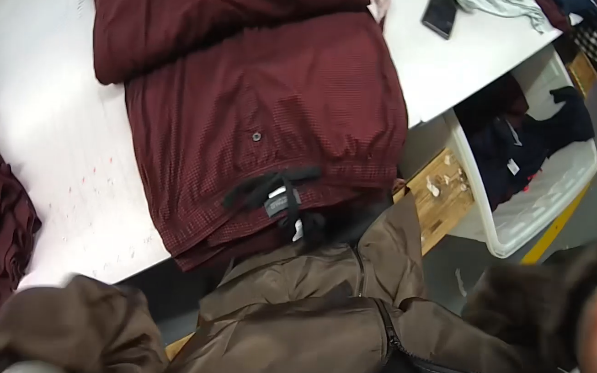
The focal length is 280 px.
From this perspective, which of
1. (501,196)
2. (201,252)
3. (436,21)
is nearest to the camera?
(201,252)

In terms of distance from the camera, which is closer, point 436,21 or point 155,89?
point 155,89

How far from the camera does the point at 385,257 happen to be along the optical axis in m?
0.50

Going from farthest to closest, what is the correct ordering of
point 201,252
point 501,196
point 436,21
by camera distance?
point 501,196 → point 436,21 → point 201,252

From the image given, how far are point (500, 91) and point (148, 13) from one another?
4.365ft

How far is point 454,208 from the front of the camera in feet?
2.21

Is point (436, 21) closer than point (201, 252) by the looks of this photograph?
No

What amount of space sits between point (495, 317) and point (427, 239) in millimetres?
445

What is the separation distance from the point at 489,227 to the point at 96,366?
84.1 centimetres

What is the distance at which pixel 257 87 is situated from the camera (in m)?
0.42

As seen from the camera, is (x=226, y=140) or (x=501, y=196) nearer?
(x=226, y=140)

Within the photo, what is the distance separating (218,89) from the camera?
40.9cm

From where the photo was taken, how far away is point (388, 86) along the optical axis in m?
0.43

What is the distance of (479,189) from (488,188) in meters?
0.54

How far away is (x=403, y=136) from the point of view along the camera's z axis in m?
0.41

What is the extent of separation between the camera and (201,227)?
376 millimetres

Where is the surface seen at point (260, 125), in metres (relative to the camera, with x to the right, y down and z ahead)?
(-0.057, -0.092, 0.418)

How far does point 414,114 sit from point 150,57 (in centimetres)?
48.0

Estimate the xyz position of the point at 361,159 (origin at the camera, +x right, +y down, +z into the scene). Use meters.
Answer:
(0.093, -0.039, 0.403)

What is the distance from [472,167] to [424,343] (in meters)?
0.60

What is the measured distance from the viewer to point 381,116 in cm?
41.2

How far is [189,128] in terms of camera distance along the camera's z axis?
1.339 ft

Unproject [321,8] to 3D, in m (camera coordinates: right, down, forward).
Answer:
(0.051, -0.323, 0.442)
